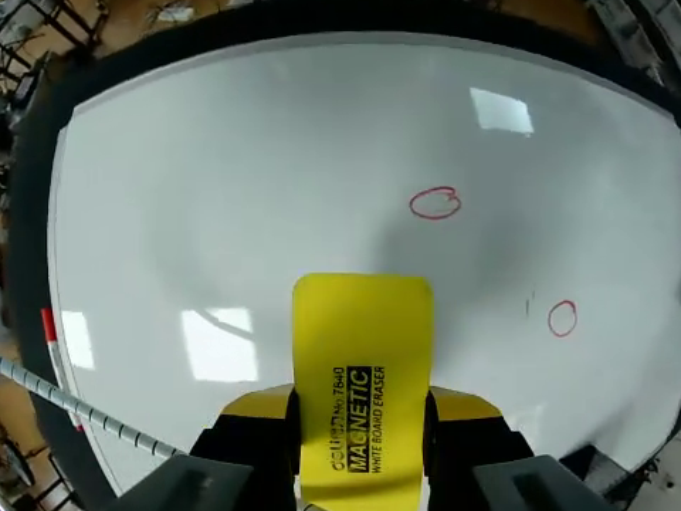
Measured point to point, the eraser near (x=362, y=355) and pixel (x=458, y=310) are 14.1cm apart.
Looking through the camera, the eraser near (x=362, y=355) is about 8.7cm away.
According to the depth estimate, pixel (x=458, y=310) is 20.4cm from the camera.
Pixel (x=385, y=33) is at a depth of 20.6cm.
